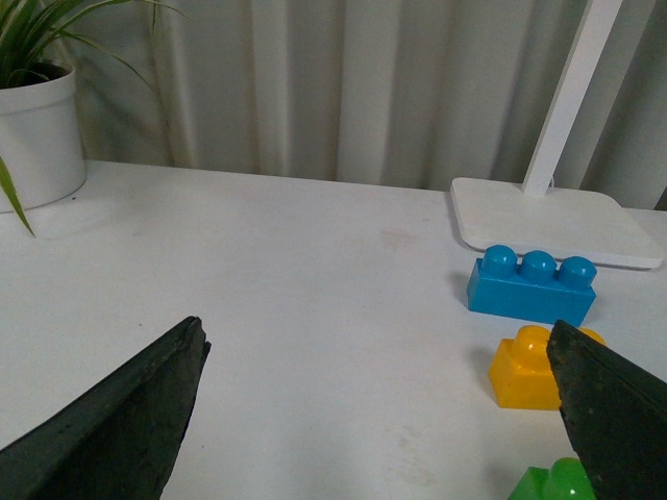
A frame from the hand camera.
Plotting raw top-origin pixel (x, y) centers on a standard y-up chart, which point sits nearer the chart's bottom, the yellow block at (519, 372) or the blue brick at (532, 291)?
the blue brick

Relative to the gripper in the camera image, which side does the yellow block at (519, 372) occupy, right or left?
right

